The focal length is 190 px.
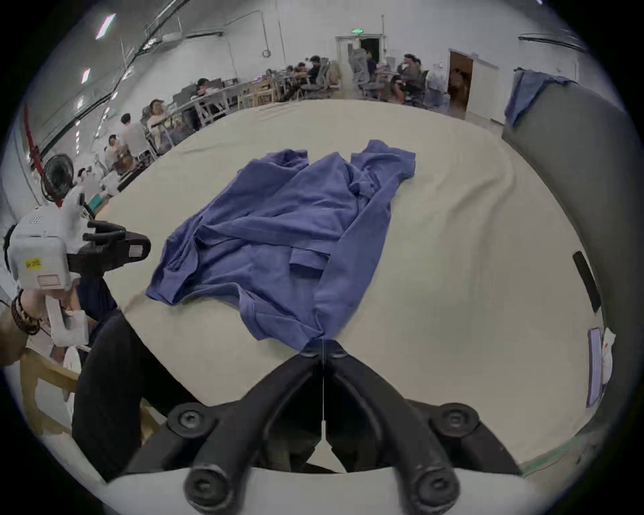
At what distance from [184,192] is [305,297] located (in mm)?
455

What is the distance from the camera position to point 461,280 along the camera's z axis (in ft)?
0.646

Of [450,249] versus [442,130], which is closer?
[450,249]

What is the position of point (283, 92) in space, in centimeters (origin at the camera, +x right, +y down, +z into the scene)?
(-102.2, -442.1, 377.4)

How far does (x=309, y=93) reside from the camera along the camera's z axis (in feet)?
11.762

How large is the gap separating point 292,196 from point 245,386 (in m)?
0.272

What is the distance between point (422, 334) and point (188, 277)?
1.020 feet

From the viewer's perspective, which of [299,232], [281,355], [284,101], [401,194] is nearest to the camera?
[281,355]

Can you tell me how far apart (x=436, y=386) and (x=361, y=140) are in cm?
55.5

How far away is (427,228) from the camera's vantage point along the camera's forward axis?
250mm

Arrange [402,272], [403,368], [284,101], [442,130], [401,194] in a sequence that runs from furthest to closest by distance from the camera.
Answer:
[284,101]
[442,130]
[401,194]
[402,272]
[403,368]

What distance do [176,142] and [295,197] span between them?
2.750 metres

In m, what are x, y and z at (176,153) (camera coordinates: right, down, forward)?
(-0.777, -0.556, 0.720)

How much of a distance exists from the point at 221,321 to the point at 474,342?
0.972 feet

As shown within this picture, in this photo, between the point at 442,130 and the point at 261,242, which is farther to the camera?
the point at 442,130

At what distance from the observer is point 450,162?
37.7 cm

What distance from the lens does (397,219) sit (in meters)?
0.264

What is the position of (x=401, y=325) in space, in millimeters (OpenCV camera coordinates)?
(83, 70, 178)

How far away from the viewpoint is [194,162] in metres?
0.538

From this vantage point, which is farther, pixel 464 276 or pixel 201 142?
pixel 201 142

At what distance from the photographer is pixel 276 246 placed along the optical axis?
254 millimetres

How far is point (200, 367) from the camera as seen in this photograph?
0.563ft

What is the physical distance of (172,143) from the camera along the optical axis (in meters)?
1.688
